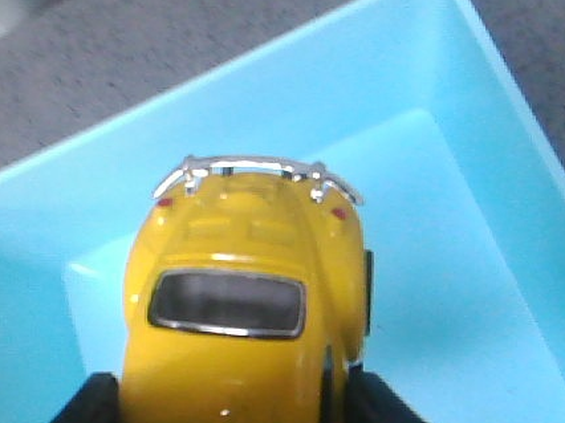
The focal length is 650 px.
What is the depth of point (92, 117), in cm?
40.1
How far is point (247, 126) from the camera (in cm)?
29.1
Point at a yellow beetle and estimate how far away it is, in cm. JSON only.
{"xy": [250, 268], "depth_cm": 10.3}
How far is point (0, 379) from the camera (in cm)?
28.2
